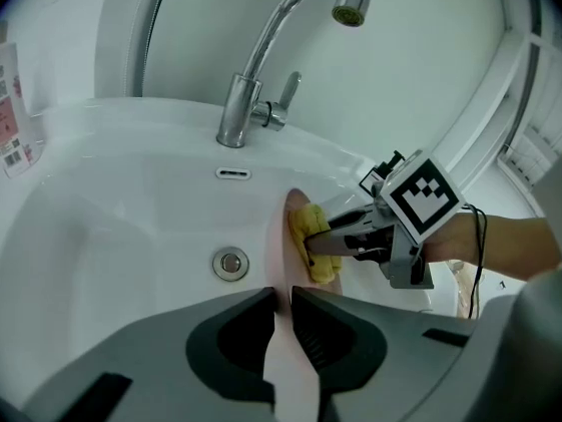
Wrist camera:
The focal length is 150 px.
Prompt: What distance is the chrome tap @ (243,107) from the camera at, in inches? Round it.
Response: about 7 inches

Prompt: How far apart, point to point, are the drain @ (230,263) and the chrome tap @ (243,107), in inches? Round it.
Response: about 10 inches

Prompt: what depth is the drain @ (230,263) at
Use inches. Round it.
Response: about 10 inches

